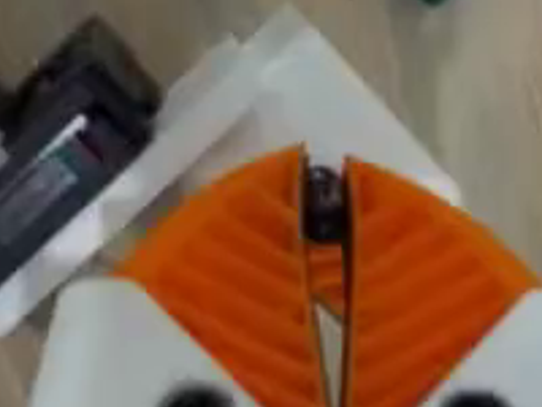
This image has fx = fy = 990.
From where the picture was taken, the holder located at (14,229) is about 19 cm away.
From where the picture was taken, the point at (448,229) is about 15 cm away.
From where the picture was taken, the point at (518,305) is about 13 cm away.
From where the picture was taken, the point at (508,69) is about 38 cm away.
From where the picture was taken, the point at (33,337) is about 42 cm away.
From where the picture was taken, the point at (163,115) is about 20 cm away.
